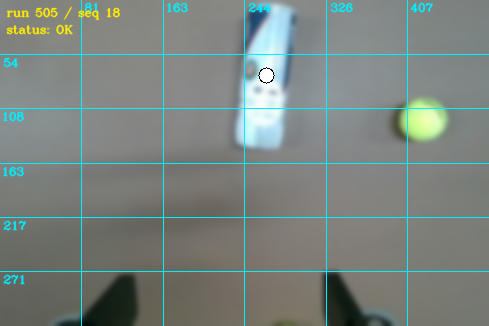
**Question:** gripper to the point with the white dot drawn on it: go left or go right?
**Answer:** right

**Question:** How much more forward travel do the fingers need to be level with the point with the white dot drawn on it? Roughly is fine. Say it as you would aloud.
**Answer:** three hundred twenty-six millimetres

